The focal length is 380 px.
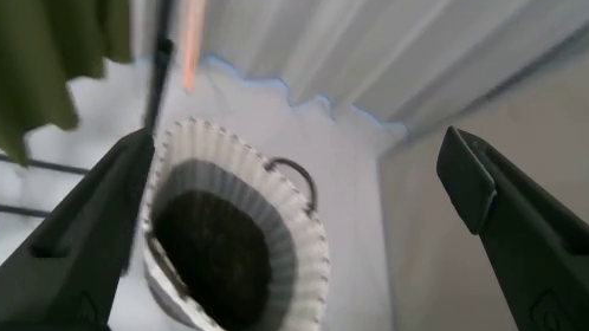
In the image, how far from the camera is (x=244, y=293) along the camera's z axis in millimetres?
1111

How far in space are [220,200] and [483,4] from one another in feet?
3.06

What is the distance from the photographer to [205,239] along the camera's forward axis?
113.4cm

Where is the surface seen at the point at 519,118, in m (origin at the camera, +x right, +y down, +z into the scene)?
(0.636, -0.134, 1.118)

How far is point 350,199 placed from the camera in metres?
1.47

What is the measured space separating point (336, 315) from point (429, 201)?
484 mm

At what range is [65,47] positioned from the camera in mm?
630

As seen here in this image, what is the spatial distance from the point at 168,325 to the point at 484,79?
51.22 inches

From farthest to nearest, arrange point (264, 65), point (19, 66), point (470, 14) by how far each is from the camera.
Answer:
point (264, 65)
point (470, 14)
point (19, 66)

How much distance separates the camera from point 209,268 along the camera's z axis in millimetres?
1113

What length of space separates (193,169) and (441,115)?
1.08m

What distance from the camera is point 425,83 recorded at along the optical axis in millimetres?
1428

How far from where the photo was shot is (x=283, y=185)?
2.854 feet

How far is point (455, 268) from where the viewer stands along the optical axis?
1.17 meters

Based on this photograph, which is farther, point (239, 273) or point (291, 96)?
point (291, 96)

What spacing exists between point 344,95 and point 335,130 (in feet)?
0.49

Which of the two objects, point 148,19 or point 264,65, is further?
point 264,65

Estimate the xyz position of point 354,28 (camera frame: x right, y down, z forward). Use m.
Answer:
(0.192, -0.443, 1.236)

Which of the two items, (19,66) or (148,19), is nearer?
(19,66)

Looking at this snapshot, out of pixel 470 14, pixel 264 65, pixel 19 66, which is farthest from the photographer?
pixel 264 65

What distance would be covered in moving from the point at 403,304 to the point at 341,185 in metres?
0.46

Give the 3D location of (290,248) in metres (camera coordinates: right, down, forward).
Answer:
(-0.012, 0.202, 0.947)

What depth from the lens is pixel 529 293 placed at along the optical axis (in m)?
0.14
